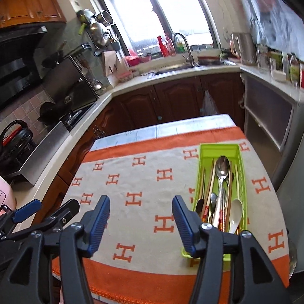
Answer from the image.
[INFO] the steel spoon at pixel x=221, y=168 distance from viewpoint: 0.33m
[INFO] the white ceramic spoon at pixel x=234, y=214 distance from viewpoint: 0.25m
[INFO] depth to pixel x=237, y=175: 0.32m
[INFO] distance between the white ceramic spoon at pixel x=234, y=214 and pixel x=176, y=68: 1.32m
[INFO] closer one (pixel x=112, y=80, the lime green utensil tray at pixel x=203, y=154): the lime green utensil tray at pixel x=203, y=154
[INFO] viewer distance to pixel x=97, y=126: 0.86m
[INFO] pixel x=208, y=46 depth: 1.18m
[INFO] estimated depth of pixel x=109, y=234: 0.31m
